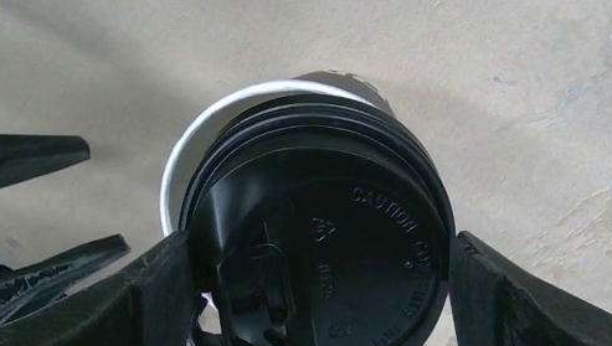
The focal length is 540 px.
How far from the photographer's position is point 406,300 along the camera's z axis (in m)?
0.142

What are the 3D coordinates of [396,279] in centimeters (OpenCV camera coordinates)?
(2.4, 2.8, 14.0)

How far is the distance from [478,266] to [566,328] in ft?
0.121

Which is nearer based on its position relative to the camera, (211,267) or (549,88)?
(211,267)

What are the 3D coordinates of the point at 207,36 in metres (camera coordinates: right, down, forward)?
(-0.047, -0.066, 0.266)

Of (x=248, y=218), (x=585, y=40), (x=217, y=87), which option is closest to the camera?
(x=248, y=218)

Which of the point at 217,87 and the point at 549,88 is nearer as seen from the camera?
the point at 549,88

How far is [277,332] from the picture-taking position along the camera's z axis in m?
0.140

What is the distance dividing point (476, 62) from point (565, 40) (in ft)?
0.132

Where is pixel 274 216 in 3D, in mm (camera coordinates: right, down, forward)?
(-8, 11, 134)

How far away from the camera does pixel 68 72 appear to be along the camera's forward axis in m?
0.284

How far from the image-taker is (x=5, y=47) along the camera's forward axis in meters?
0.285

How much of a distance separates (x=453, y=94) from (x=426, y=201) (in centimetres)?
13.2

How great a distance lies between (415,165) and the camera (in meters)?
0.145

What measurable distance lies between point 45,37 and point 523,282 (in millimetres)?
265

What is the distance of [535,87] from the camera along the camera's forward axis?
249mm

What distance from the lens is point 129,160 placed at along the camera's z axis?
0.295 metres

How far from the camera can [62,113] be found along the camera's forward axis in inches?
11.50

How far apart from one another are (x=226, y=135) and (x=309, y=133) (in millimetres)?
23

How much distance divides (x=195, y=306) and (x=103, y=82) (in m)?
0.181

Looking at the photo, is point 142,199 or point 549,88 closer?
point 549,88

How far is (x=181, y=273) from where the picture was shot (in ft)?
0.418

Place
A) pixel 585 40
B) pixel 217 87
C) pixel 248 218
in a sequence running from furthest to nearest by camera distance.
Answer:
pixel 217 87, pixel 585 40, pixel 248 218
